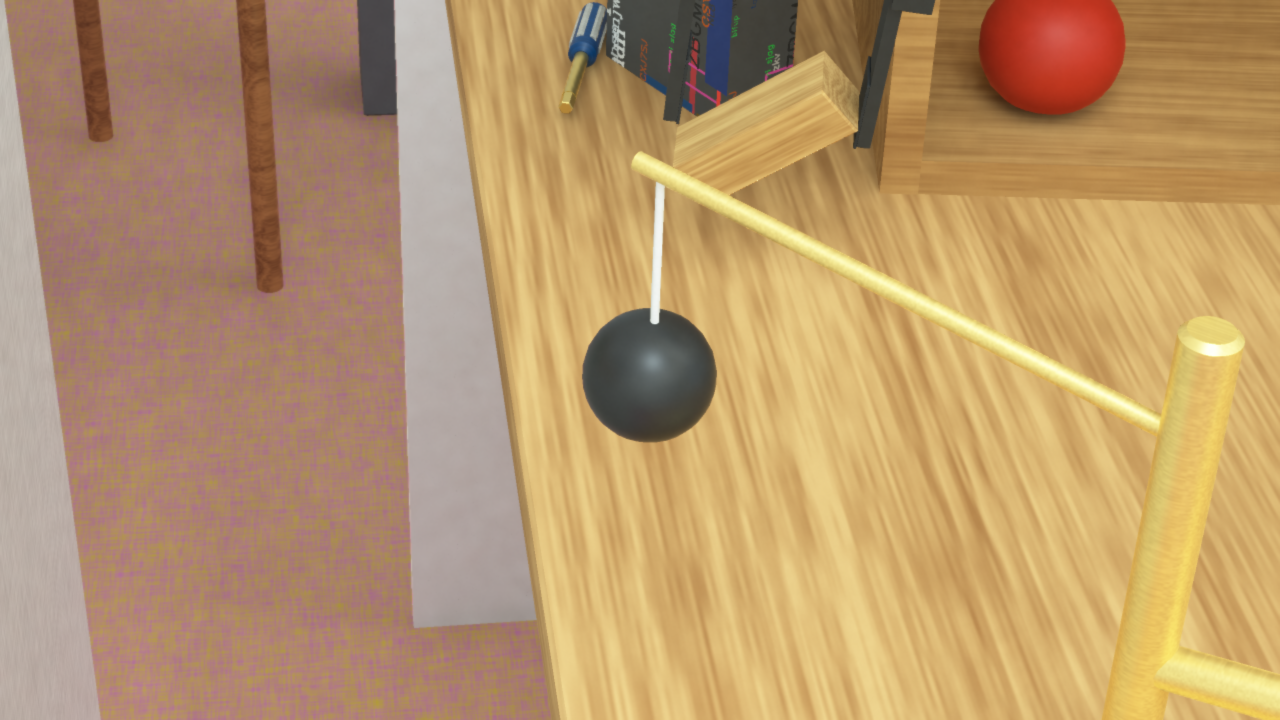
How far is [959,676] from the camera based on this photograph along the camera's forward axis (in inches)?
32.65

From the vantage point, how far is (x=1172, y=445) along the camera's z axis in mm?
610

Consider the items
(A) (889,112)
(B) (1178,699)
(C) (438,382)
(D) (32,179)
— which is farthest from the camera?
(D) (32,179)

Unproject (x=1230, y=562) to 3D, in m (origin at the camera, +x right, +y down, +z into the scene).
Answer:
(0.216, 0.074, 0.884)

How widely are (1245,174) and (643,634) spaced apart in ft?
1.318

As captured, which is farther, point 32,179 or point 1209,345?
point 32,179

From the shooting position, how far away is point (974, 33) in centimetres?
117.8

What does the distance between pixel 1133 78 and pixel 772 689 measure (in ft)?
1.473

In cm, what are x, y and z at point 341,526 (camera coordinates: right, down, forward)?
(-27.6, 15.4, 223.4)

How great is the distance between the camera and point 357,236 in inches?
103.86

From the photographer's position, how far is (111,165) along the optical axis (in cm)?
274.3

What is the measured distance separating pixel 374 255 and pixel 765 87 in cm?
167.8

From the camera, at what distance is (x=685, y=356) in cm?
69.7

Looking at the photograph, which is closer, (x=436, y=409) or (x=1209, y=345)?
(x=1209, y=345)

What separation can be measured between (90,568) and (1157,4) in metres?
1.278

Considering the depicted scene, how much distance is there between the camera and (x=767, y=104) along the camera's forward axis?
0.955m

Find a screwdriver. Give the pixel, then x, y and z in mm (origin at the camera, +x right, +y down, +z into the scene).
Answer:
[583, 49], at (-27, -150, 1163)

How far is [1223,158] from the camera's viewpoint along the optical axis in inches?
42.81
